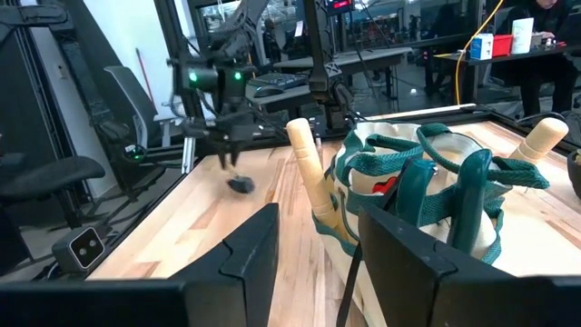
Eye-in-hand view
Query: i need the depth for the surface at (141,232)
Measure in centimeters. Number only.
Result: 46.8
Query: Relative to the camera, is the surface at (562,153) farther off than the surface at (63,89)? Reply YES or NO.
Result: NO
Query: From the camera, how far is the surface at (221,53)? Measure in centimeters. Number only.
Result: 51.8
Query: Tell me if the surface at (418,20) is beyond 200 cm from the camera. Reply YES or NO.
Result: YES
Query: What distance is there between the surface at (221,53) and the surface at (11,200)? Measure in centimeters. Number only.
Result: 149.4
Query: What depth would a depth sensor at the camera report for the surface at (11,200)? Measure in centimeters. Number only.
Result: 135.0
